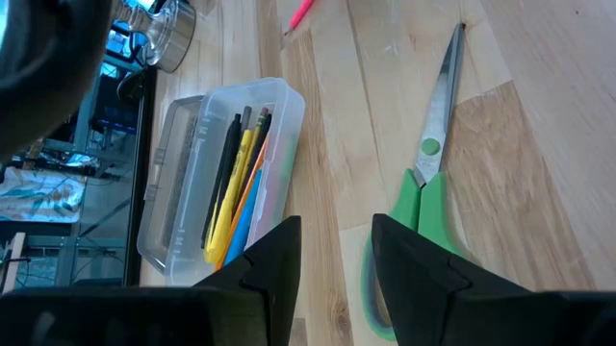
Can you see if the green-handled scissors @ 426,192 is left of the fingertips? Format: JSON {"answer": false}
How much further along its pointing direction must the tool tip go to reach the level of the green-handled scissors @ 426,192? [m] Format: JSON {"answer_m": 0.074}
